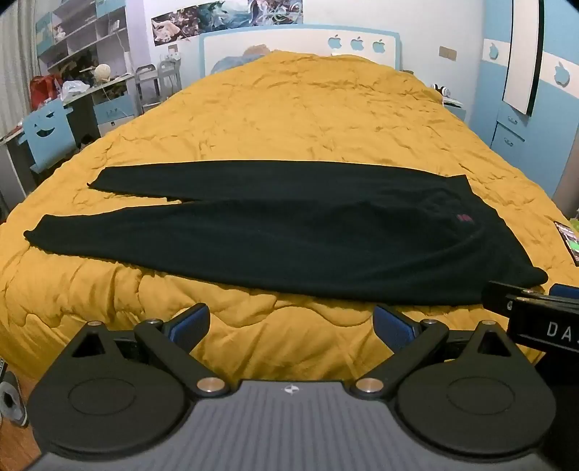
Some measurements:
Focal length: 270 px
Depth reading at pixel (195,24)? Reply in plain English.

The depth of pixel (195,24) is 1490 millimetres.

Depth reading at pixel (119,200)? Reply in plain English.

The depth of pixel (119,200) is 489 millimetres.

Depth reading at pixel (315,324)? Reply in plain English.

The depth of pixel (315,324) is 267 millimetres.

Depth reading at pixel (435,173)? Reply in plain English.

The depth of pixel (435,173) is 529 millimetres.

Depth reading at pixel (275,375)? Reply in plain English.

The depth of pixel (275,375) is 256 millimetres.

